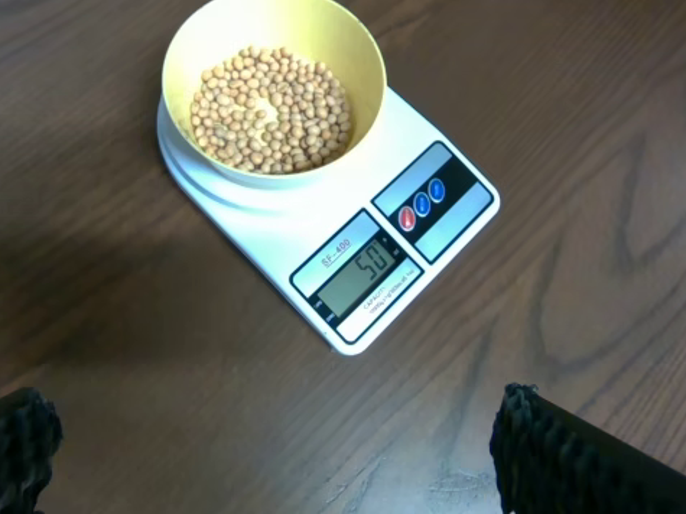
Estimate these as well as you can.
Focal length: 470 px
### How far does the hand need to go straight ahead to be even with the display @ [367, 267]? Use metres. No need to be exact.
About 0.18 metres.

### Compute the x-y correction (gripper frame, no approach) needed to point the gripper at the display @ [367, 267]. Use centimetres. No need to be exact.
5 centimetres right, 6 centimetres down.

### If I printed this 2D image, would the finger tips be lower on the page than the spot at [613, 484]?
No.

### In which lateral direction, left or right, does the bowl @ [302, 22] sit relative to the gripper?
Right.

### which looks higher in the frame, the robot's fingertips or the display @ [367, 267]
The display @ [367, 267].

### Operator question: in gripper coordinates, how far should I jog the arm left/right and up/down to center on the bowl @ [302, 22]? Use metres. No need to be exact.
0.01 metres right, 0.07 metres up.

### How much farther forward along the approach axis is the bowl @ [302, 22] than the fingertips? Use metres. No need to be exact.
About 0.25 metres.

